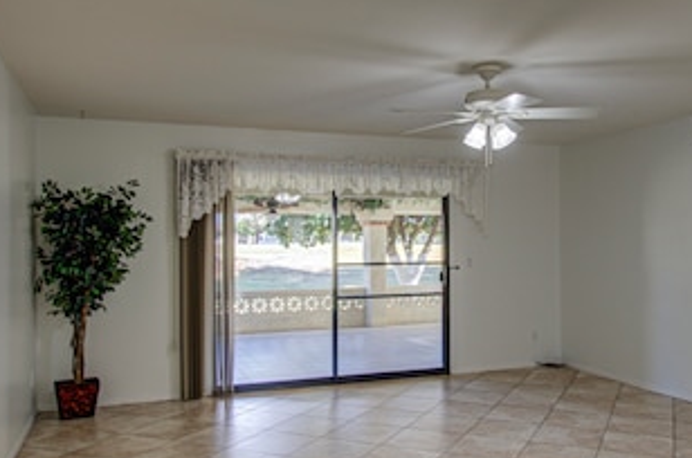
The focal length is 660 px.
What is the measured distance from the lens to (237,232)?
623 cm

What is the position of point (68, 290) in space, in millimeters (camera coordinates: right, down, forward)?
(-2053, 454, 5134)

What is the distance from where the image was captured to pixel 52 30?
3323 mm

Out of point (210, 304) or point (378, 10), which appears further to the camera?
point (210, 304)

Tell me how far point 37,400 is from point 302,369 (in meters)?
2.30

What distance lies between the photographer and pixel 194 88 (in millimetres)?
4511

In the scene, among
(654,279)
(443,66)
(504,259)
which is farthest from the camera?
(504,259)

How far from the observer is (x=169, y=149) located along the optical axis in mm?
5940

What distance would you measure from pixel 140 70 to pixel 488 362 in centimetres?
457

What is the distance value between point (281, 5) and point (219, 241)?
3.45m

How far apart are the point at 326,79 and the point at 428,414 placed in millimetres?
2785

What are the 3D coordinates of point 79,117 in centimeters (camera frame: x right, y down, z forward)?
(-221, -94, 569)

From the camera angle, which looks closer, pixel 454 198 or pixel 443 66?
pixel 443 66

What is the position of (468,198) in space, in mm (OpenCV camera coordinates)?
(1273, -317, 6683)

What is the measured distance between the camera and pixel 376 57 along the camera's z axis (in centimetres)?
359

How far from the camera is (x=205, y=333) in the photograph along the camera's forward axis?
590 cm

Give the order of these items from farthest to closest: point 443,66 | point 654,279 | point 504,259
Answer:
point 504,259, point 654,279, point 443,66

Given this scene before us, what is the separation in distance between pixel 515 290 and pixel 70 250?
432 centimetres

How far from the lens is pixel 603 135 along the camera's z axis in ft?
20.5

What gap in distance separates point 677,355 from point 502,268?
195 cm

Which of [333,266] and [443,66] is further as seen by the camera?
[333,266]

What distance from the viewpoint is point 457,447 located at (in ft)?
14.4

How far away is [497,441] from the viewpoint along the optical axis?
4515 millimetres
